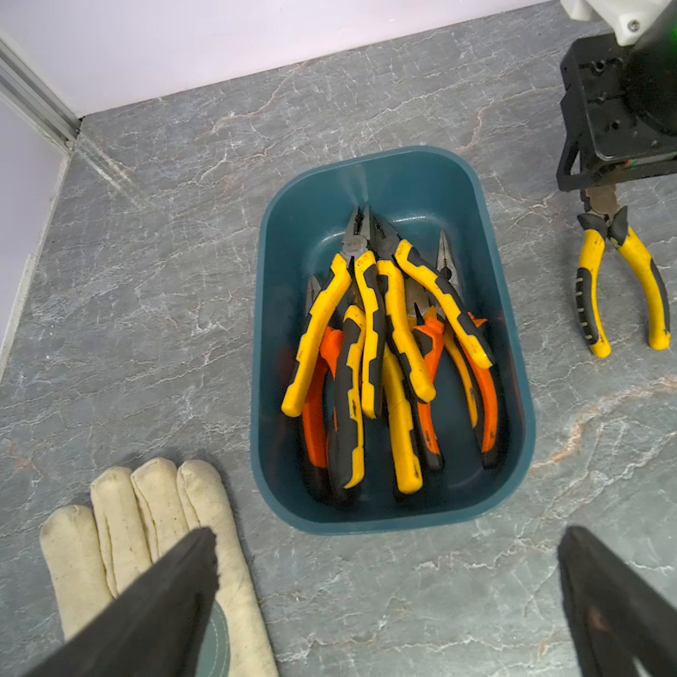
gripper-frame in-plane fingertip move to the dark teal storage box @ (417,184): right 0.032 m, up 0.048 m
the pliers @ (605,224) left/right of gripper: right
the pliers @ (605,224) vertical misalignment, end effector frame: up 0.037 m
